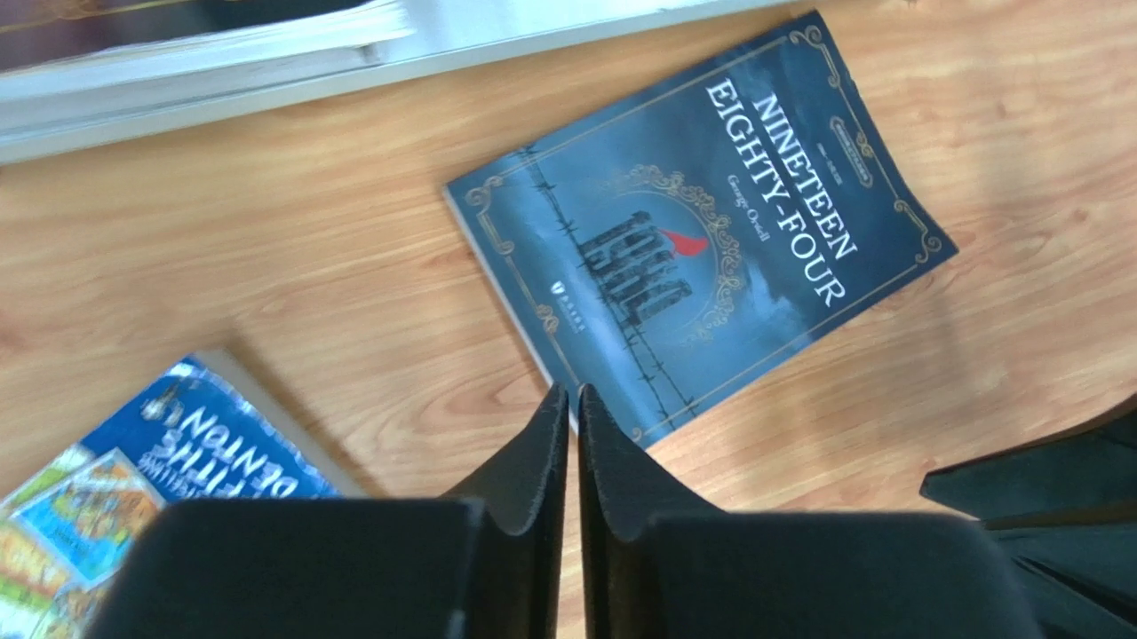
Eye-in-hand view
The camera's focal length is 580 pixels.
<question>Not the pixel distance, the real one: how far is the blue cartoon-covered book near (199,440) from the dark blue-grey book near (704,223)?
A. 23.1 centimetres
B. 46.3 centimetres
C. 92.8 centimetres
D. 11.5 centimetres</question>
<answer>A</answer>
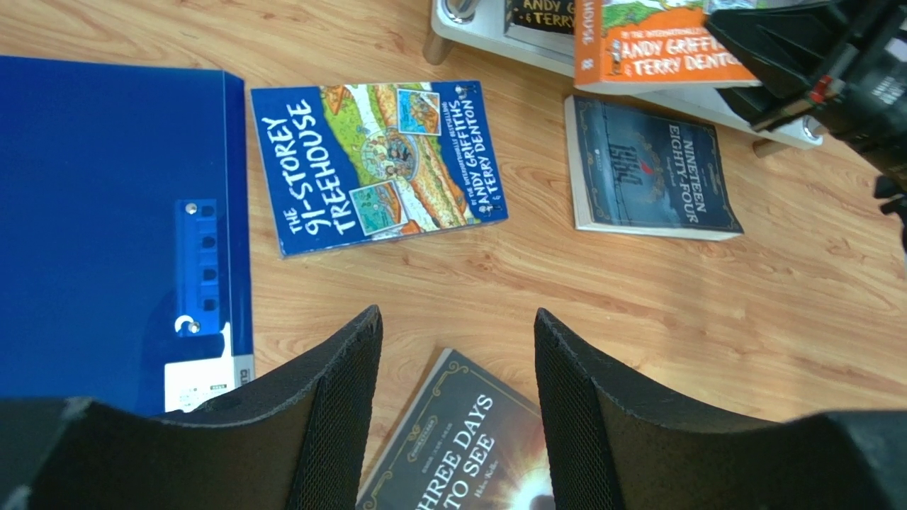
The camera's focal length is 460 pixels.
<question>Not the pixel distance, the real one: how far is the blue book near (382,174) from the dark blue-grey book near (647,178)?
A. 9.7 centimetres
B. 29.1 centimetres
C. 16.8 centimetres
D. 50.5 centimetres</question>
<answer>B</answer>
